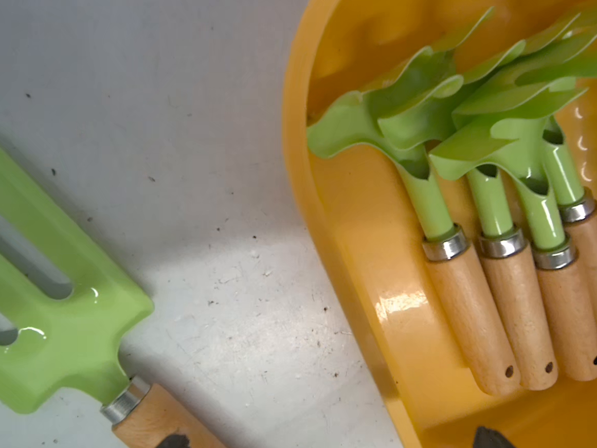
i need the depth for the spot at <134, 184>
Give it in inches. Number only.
5.5
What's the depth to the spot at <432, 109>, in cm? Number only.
13.9
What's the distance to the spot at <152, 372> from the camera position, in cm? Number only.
15.6
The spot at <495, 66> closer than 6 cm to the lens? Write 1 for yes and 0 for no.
0
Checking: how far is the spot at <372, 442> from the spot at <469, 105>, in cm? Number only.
17.1
